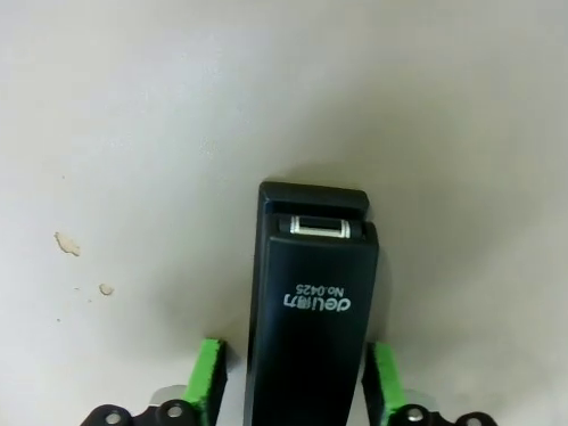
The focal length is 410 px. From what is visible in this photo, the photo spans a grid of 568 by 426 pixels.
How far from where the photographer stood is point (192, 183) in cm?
12.4

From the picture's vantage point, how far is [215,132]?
0.117 meters

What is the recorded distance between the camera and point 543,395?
0.183m

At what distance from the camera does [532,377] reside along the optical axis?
0.174 m

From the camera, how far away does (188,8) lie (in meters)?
0.100

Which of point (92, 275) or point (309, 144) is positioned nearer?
point (309, 144)

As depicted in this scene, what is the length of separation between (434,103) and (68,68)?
0.355 ft

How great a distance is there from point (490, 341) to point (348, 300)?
0.105 m

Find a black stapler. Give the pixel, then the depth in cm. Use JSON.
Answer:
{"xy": [312, 319], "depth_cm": 9.4}

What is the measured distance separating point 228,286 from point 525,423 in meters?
0.201

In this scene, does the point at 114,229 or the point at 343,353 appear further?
the point at 114,229

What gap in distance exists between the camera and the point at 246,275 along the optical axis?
139mm

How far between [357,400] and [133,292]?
0.108 meters

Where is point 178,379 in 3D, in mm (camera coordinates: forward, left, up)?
(164, 46, -72)

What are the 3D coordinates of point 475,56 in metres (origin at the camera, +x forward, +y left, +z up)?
(0.107, -0.056, 0.047)

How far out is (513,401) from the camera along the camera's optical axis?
0.183 m

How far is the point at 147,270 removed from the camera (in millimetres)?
138

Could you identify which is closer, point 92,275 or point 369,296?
point 369,296
